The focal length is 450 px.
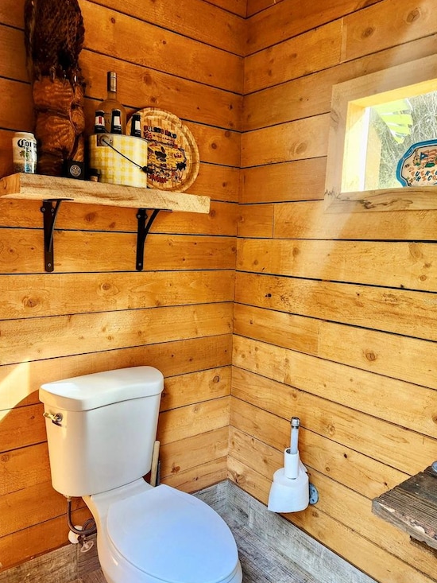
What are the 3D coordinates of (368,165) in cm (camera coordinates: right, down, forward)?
(50, -42, 151)

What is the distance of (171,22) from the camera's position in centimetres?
164

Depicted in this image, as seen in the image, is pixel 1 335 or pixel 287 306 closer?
pixel 1 335

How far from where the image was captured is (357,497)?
152cm

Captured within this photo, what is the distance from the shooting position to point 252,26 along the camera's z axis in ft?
6.05

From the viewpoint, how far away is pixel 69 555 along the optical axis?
1580 mm

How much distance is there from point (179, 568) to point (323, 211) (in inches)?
47.1

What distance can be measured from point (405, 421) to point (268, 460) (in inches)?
26.4

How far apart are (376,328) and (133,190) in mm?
883

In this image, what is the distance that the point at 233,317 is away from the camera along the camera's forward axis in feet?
6.54

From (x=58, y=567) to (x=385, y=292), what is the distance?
1.48 meters

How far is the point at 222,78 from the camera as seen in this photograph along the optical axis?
1.83 m

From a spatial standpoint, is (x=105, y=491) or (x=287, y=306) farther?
(x=287, y=306)

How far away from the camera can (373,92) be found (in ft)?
4.62

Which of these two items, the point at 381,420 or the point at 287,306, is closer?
the point at 381,420

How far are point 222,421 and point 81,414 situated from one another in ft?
2.71

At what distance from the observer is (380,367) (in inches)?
56.5

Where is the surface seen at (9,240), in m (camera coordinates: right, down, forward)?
(-0.64, -0.16, 1.36)

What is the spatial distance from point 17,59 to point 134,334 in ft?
3.16

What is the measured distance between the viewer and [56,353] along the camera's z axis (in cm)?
149

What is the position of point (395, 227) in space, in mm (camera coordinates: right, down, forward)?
(543, -195, 1385)
